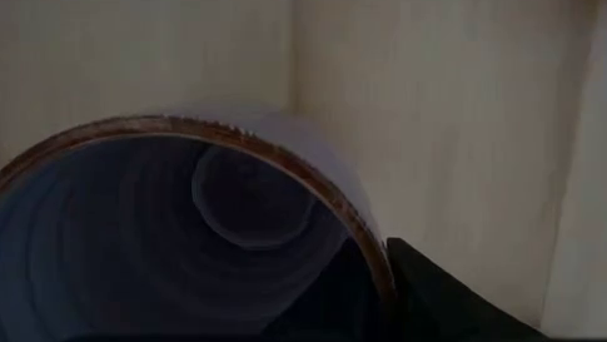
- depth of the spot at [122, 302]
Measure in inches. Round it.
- ~5 inches
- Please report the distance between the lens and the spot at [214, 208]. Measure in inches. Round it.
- ~7 inches
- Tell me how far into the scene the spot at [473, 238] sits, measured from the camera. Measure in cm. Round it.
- ~19 centimeters
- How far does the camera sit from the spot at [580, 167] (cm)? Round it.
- ~19 centimeters
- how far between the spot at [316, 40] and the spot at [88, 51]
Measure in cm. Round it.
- ~9 centimeters
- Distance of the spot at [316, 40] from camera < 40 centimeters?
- yes
